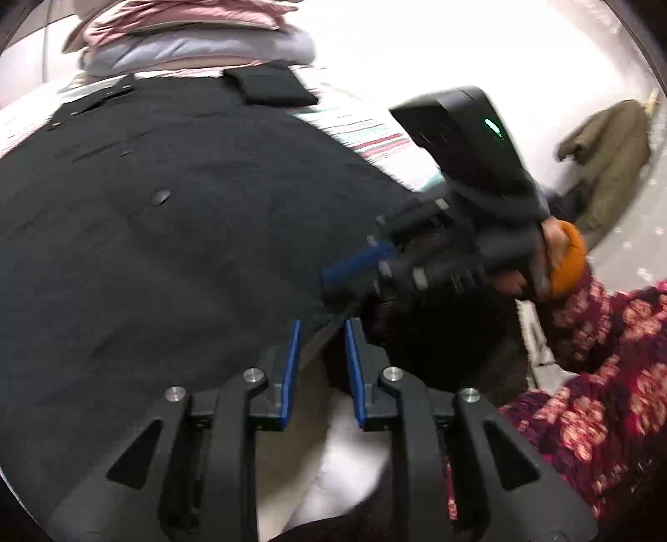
Give me the depth of the point at (270, 122). Roughly is fine.
Answer: 15 inches
The point at (289, 128) or the point at (482, 282), which one's closer?
Answer: the point at (482, 282)
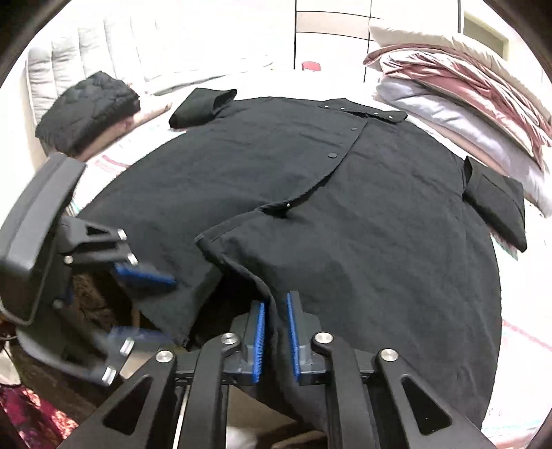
Give me the depth of the point at (433, 142). Roughly is fine.
Answer: 16 inches
The point at (253, 118) or the point at (280, 191), which one's closer?
Answer: the point at (280, 191)
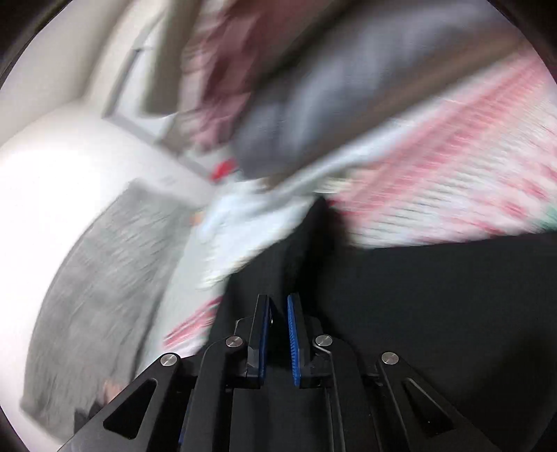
Give me the depth of the point at (356, 404). Roughly is fine.
Answer: 2 inches
The point at (293, 275) or the point at (341, 87), which one's closer?
Answer: the point at (293, 275)
